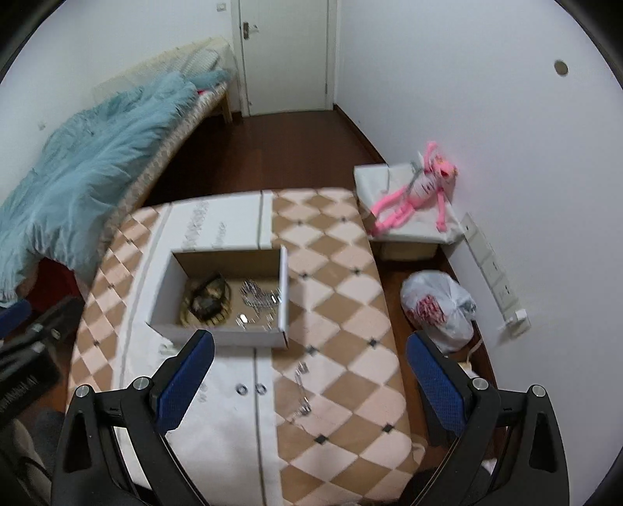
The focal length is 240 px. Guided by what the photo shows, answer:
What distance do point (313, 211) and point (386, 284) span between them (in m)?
0.538

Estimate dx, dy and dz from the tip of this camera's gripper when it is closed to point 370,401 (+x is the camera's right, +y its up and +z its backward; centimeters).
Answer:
(7.6, -13.6, -13.2)

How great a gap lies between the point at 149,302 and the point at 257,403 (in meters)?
0.251

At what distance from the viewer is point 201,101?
1.116 m

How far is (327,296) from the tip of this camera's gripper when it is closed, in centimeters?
22.8

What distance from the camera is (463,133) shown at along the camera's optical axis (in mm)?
597

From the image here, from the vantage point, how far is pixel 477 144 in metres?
0.551

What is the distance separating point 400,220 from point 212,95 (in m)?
1.512

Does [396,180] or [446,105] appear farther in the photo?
[396,180]

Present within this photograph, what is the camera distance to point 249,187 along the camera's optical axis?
1.278 m

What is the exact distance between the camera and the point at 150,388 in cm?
6.1

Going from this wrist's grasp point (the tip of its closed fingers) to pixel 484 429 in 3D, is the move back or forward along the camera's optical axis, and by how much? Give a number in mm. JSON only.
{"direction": "back", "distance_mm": 87}

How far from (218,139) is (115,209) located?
1.543m

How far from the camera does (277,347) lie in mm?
304

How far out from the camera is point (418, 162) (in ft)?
3.006

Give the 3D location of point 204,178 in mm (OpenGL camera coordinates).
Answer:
(-667, 551, -1350)

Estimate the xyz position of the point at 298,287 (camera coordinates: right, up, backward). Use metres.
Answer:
(-0.017, -0.033, -0.365)

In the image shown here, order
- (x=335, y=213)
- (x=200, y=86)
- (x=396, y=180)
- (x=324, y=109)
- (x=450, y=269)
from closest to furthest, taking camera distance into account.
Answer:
(x=335, y=213), (x=450, y=269), (x=396, y=180), (x=200, y=86), (x=324, y=109)

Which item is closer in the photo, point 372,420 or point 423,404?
point 372,420

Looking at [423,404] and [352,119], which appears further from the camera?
[352,119]

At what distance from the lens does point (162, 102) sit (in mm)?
816

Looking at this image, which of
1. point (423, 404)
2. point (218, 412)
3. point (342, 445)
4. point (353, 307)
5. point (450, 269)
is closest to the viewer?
point (342, 445)

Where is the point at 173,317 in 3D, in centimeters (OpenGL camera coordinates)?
(-20.3, -7.9, -31.1)

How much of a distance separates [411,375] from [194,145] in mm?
2153

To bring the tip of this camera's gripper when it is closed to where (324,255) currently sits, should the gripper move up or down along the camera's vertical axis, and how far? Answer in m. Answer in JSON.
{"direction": "up", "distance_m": 0.052}

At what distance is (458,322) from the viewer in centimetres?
62.0

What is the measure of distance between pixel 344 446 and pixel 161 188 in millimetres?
1667
